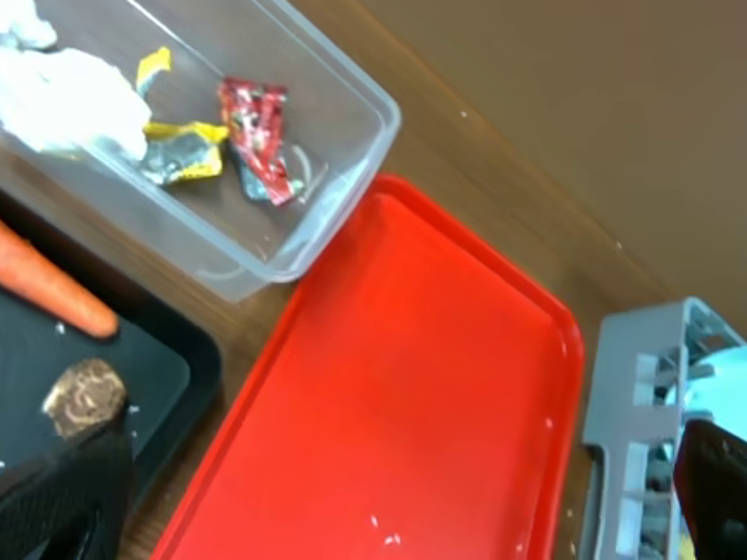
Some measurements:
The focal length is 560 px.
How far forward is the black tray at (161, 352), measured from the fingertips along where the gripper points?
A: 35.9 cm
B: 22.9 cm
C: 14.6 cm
B
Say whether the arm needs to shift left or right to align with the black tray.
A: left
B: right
A
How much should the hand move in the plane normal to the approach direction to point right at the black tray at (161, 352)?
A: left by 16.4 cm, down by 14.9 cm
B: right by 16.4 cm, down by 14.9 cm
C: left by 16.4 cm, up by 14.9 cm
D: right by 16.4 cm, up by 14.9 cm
A
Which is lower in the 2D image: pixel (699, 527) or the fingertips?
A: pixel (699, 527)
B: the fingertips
A
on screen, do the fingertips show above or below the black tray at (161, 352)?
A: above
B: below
B
